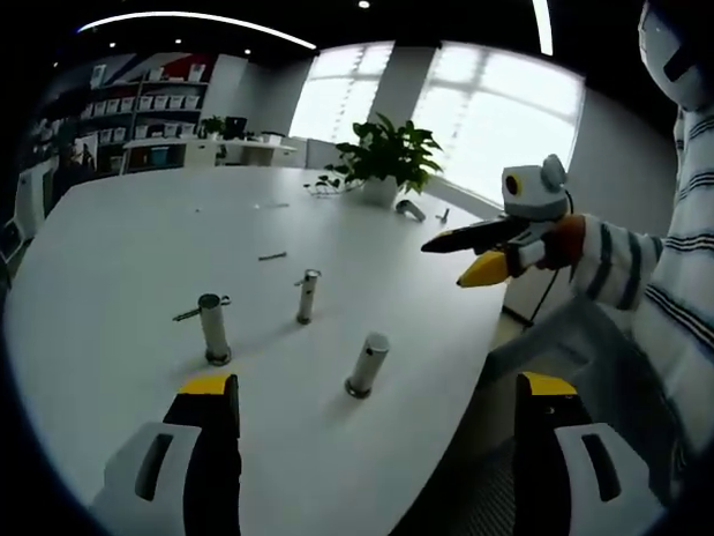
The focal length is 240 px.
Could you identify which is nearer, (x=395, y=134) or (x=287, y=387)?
(x=287, y=387)

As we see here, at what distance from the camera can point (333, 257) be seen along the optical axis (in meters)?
0.429

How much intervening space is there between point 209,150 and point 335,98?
206.4 cm

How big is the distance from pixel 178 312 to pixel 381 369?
0.756 ft

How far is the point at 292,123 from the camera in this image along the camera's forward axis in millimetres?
3784

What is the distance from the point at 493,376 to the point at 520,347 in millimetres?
57

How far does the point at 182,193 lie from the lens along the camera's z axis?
0.519m

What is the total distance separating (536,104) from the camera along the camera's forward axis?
4.841ft

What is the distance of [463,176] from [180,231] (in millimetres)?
2471

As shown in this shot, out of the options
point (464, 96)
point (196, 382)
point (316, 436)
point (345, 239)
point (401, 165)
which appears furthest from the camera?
point (464, 96)

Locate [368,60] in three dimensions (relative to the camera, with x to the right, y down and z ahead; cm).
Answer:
(10.7, -301.6, 259.2)

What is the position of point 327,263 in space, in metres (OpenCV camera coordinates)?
(-0.049, -0.007, 0.399)

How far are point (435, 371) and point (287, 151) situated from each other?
3392 millimetres

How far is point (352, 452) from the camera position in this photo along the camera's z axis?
0.487 ft

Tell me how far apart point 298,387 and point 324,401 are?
0.026 meters

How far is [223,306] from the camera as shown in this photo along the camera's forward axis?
246mm

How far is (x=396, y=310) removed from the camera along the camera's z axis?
1.102 feet

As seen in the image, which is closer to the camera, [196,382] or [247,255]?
[196,382]

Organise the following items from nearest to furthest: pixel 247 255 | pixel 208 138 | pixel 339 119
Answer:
pixel 247 255, pixel 208 138, pixel 339 119

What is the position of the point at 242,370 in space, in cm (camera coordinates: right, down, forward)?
(-10.4, 9.1, 18.7)

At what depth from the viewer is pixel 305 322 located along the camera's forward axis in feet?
0.867

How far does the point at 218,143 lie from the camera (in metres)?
2.284

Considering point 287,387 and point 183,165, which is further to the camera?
point 183,165
